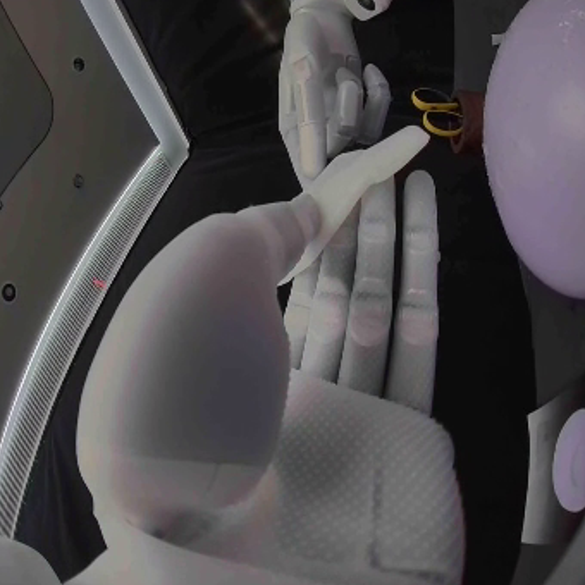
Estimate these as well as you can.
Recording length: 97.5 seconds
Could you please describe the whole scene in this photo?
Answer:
A large pale robotic hand with a textured palm fills the middle of the view, and another pale robotic hand is near the top. They are over a dark surface, with yellow-handled scissors and rounded light purple objects on the right. On the left is a grey panel with a curved, ribbed light-coloured edge.
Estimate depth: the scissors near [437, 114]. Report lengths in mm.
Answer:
280 mm
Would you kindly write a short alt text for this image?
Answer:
Wrist camera view of a pale robotic hand reaching over a dark surface.
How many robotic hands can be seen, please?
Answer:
Two
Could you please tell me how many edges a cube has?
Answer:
Twelve edges
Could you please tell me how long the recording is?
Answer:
The recording is 97.5 seconds long.
